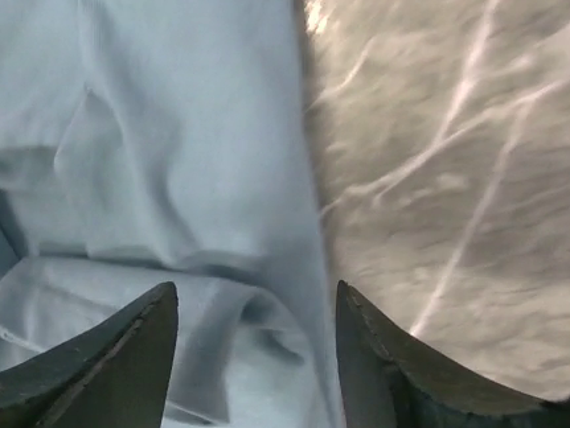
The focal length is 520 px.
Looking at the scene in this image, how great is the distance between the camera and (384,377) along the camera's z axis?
82 millimetres

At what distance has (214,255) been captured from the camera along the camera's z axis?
0.187 m

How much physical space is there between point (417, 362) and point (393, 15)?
0.110 metres

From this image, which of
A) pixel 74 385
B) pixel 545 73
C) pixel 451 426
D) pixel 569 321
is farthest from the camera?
pixel 569 321

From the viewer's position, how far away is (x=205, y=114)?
0.174m

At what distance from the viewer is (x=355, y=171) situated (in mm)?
175

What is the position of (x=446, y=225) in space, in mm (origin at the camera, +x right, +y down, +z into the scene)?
(53, 4, 174)

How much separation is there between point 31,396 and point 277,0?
0.134m

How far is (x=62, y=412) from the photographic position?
0.069 m

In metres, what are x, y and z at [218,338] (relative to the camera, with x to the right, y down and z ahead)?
(-0.022, 0.041, 0.167)

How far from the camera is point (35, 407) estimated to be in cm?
6.3

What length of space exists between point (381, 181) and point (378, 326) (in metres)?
0.076

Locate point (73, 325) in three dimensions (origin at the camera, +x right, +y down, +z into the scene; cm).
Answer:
(-7.8, 4.1, 18.7)

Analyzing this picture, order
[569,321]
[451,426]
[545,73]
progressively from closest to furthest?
[451,426] → [545,73] → [569,321]

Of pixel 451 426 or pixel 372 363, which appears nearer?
pixel 451 426

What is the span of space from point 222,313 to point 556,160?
0.114m

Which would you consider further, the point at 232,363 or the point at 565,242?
the point at 232,363

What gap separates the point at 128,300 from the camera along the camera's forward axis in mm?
188

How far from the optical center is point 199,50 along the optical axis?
0.558ft

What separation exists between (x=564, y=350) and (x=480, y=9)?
0.379 ft

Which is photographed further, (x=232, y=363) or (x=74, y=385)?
(x=232, y=363)

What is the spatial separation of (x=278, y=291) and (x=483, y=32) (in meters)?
0.106

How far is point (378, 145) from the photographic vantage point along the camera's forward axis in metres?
0.171
